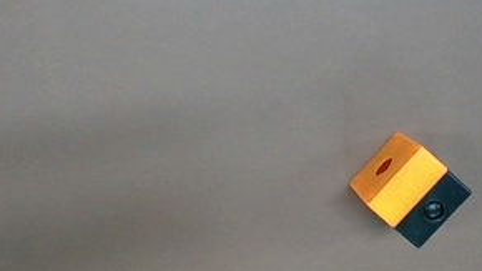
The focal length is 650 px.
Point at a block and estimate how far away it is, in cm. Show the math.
Pixel: (413, 192)
Edge pixels: (374, 155), (444, 221)
Size in the image = sqrt((444 - 374)^2 + (221 - 155)^2) = 96 px
True size: about 9.0 cm
Distance from the camera = focal length * true size / size in the image = 650 * 9.0 / 96 = 60.9 cm
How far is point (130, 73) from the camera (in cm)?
61.7
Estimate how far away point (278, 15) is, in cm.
61.0
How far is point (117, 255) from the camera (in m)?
0.647
